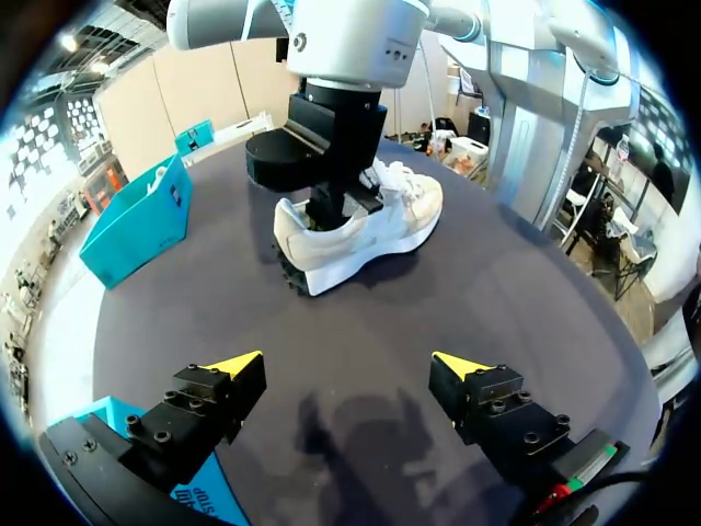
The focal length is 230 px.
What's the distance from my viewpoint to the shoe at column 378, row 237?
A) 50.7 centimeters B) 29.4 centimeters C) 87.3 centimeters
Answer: B
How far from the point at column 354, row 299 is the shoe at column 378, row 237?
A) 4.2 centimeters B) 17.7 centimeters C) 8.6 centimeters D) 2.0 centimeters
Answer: C
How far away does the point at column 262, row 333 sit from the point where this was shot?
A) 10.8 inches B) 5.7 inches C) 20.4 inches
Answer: A
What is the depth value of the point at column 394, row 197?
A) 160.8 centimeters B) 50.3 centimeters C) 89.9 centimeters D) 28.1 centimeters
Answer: D
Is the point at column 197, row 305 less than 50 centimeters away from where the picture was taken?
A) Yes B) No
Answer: A
